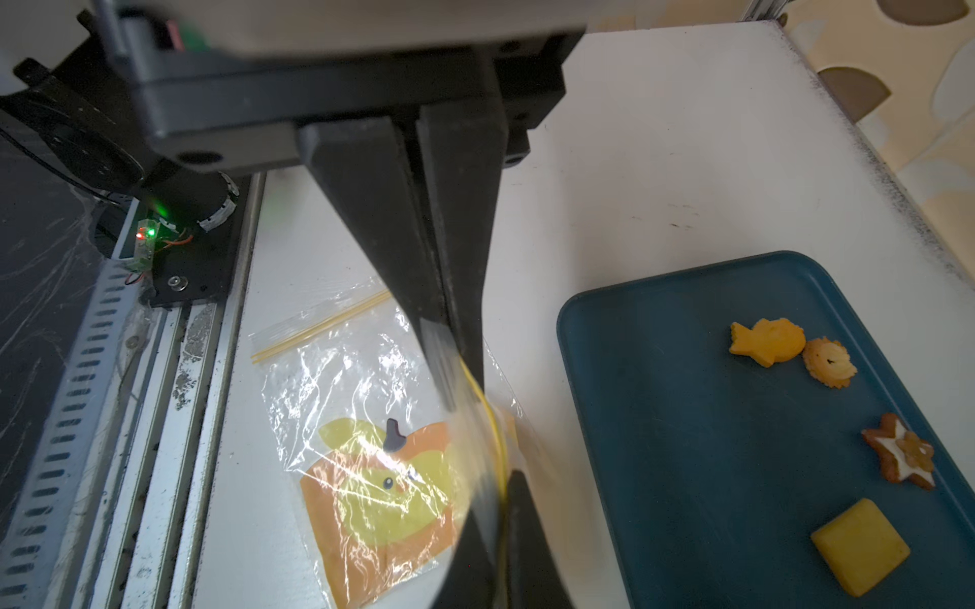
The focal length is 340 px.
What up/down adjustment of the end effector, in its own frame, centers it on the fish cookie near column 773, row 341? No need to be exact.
Shift 3 inches down.
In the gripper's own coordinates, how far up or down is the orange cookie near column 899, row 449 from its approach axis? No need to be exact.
Move the gripper 5 inches down.
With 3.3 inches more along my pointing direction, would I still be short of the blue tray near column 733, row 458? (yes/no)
Yes.
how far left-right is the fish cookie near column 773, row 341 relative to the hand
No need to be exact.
About 9 inches to the right, I think.
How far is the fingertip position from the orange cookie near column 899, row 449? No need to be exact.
Around 14 inches to the orange cookie near column 899, row 449.
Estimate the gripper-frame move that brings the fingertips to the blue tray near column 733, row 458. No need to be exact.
It's 7 inches to the right, 5 inches down and 5 inches forward in the gripper's frame.
